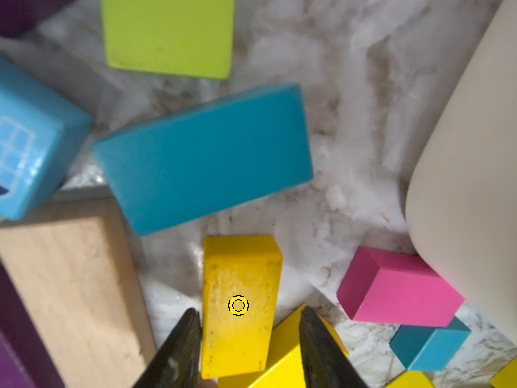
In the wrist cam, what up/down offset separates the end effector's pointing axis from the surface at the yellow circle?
up by 0.012 m
